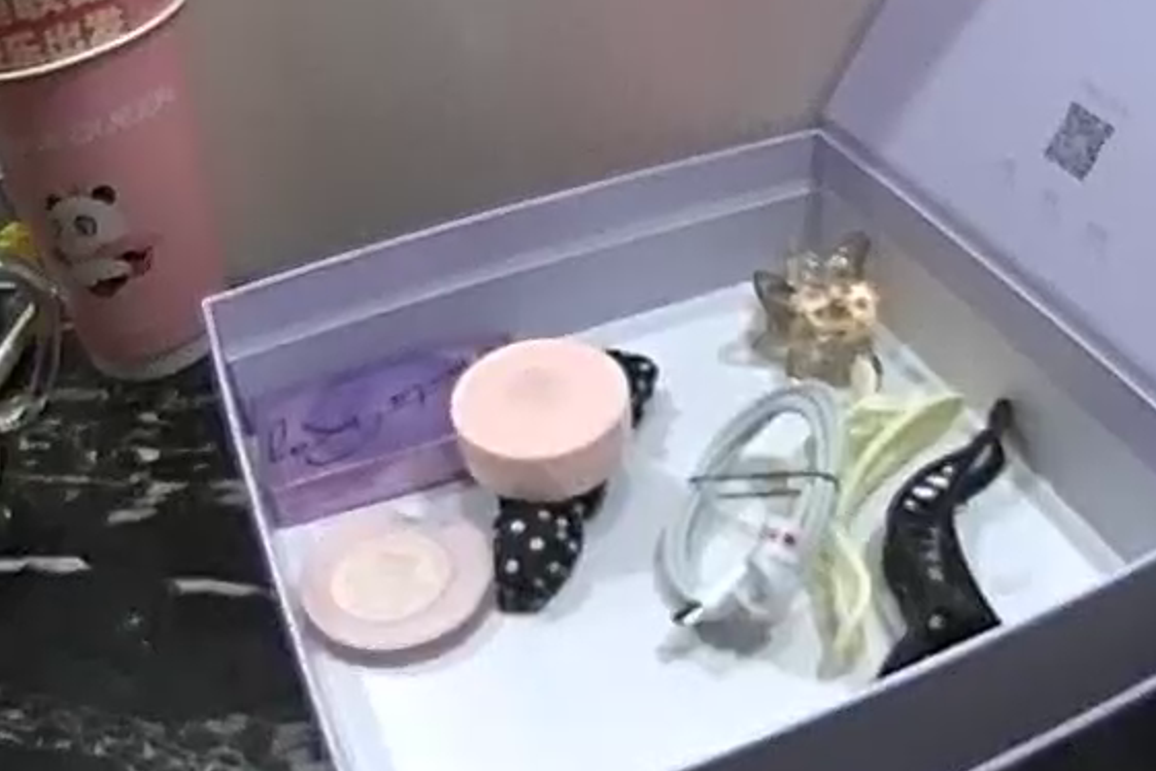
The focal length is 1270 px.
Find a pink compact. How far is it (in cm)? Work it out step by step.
Pixel: (536, 411)
Edges: (454, 428), (632, 413)
Apparent size = sqrt((632 - 454)^2 + (428 - 413)^2) = 179 px
Real size ≈ 4.9 cm
Depth = focal length * real size / apparent size = 1270 * 4.9 / 179 = 34.8 cm
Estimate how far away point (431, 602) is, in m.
0.34
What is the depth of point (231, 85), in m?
0.42
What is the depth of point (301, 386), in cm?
40.1
